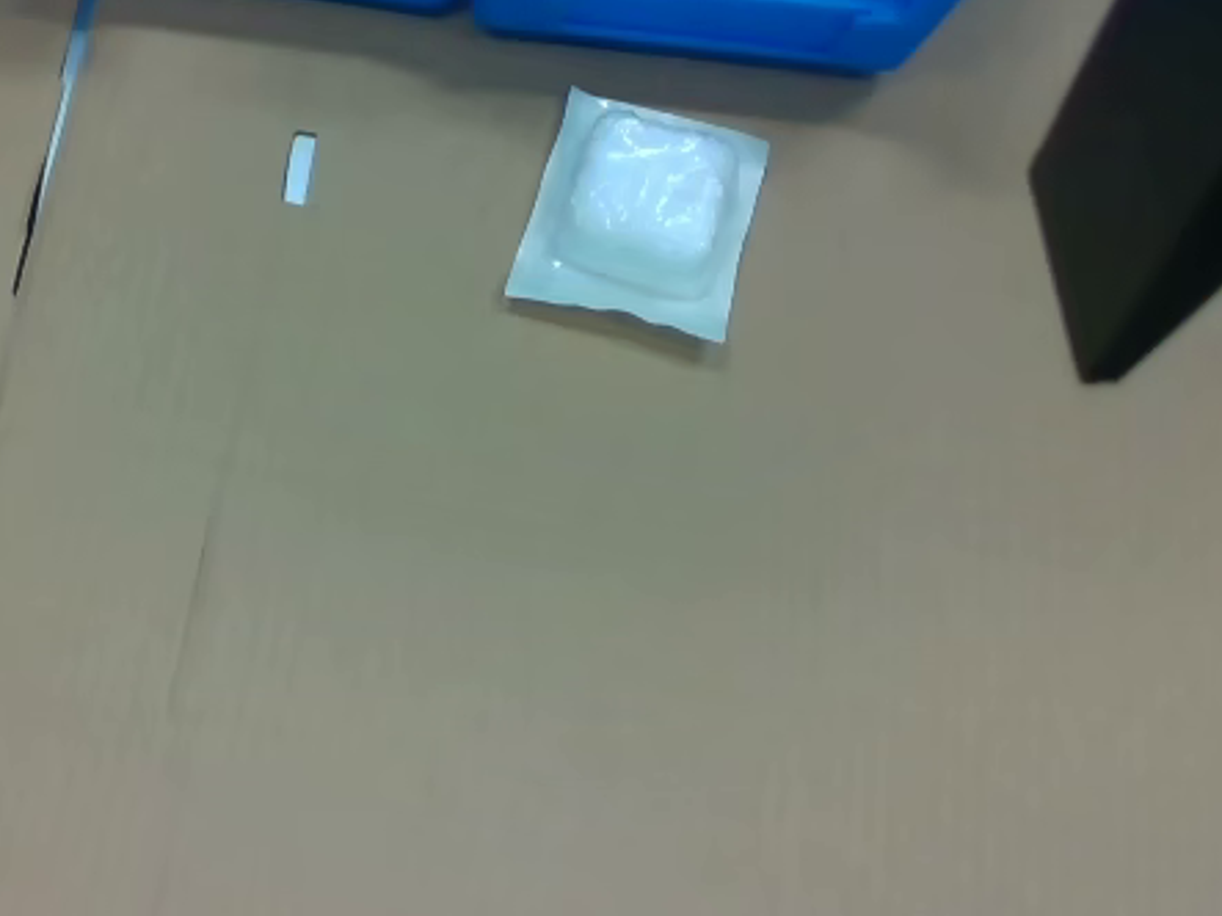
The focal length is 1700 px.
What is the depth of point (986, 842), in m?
0.504
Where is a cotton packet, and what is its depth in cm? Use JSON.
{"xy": [641, 222], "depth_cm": 54.1}
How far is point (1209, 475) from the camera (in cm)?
55.1
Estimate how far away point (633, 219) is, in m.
0.541
